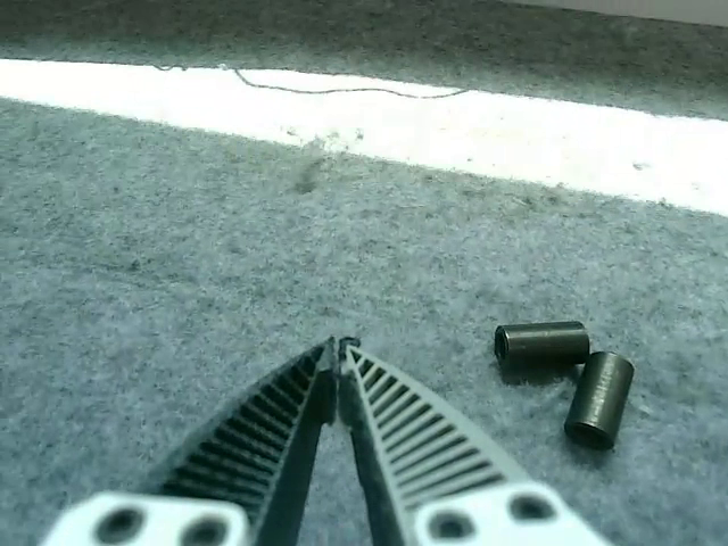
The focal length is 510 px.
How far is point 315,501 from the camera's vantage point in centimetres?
18.4

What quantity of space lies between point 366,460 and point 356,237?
166mm

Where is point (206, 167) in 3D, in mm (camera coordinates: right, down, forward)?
(-87, -58, 282)

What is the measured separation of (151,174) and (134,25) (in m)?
0.158

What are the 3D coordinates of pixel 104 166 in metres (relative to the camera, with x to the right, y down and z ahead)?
(-0.141, -0.058, 0.280)

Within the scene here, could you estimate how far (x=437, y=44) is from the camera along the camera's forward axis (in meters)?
0.363

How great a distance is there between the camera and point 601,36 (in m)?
0.376

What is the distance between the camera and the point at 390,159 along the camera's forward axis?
0.291 meters

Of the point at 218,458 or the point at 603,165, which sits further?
the point at 603,165

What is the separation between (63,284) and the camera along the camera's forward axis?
234 mm

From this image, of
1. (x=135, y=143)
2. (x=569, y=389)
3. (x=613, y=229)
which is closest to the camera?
(x=569, y=389)

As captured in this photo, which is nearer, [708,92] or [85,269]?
[85,269]

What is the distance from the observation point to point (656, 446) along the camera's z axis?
7.83 inches

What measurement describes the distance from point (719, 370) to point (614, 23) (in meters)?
0.289

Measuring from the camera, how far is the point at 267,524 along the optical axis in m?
0.077

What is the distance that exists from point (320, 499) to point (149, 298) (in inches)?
4.60

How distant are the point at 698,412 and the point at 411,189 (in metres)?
0.165

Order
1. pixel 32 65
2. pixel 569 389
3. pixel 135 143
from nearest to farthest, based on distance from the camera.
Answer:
pixel 569 389
pixel 135 143
pixel 32 65

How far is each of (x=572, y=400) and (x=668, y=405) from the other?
3.9 centimetres

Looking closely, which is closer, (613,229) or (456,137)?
(613,229)

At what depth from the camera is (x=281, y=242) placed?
0.829 ft

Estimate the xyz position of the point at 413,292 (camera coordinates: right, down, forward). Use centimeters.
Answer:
(2.3, 0.9, 23.7)

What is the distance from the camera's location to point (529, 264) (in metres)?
0.250
